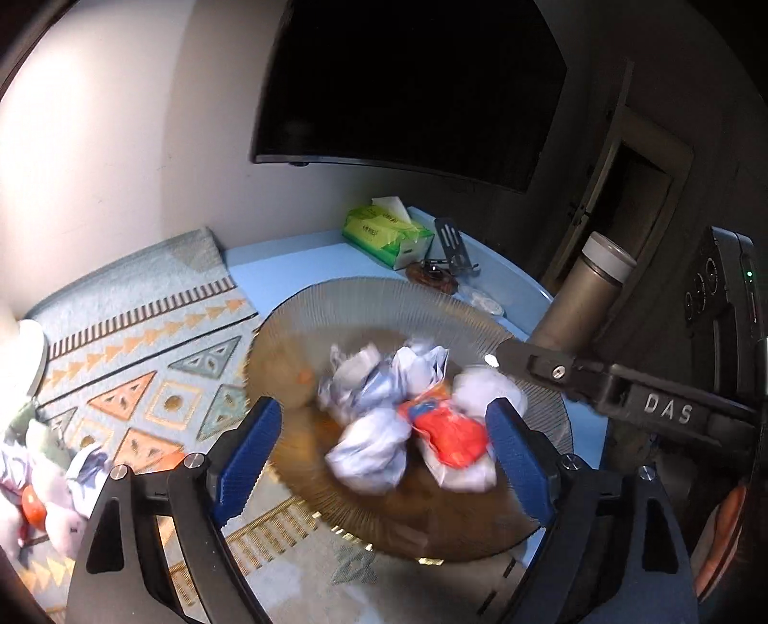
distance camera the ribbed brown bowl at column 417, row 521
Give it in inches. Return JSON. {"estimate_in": 6.9}
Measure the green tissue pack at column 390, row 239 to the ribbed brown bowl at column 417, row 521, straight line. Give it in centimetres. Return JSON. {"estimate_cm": 40.4}
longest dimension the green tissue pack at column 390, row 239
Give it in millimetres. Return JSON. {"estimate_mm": 155}
